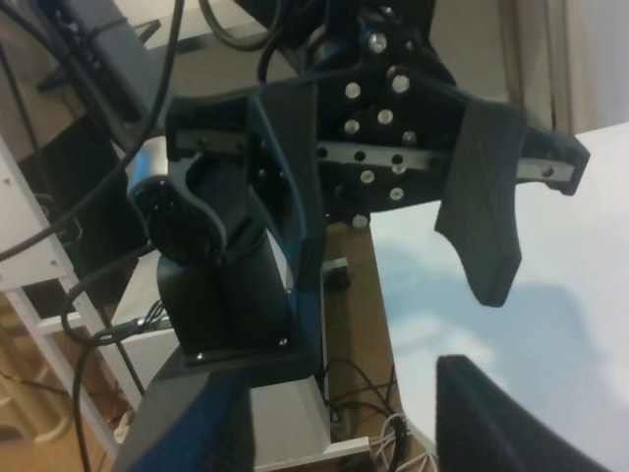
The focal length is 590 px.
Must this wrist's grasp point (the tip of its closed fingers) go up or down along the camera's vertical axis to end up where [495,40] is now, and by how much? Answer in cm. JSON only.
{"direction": "up", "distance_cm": 30.9}

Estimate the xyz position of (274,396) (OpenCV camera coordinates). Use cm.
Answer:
(-4.6, 19.2, 72.9)

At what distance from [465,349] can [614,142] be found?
0.380 meters

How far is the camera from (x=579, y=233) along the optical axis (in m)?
0.563

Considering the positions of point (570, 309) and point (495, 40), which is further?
point (495, 40)

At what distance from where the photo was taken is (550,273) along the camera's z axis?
1.714 feet

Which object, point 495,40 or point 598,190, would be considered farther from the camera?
point 495,40

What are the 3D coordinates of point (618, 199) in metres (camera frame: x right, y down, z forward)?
(0.305, -0.041, 0.597)

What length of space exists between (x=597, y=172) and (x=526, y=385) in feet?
1.061

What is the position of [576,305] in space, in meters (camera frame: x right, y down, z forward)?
(0.213, 0.053, 0.483)

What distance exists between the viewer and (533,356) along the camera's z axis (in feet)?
1.471

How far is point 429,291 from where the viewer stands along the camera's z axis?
543mm

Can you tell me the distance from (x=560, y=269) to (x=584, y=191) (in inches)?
5.56

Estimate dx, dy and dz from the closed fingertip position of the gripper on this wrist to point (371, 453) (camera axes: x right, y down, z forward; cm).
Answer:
(7.4, 25.5, 67.6)

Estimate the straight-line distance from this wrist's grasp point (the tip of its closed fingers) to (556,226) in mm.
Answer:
518

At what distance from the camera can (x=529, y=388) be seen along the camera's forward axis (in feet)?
1.388

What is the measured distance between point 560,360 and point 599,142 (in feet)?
1.213

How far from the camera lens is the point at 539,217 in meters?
0.600

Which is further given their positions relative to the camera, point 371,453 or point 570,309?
point 371,453

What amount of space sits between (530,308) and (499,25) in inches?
19.30

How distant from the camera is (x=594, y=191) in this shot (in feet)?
2.032

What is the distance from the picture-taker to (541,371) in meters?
0.435

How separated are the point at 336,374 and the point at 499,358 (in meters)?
0.510

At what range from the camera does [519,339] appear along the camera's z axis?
0.466m
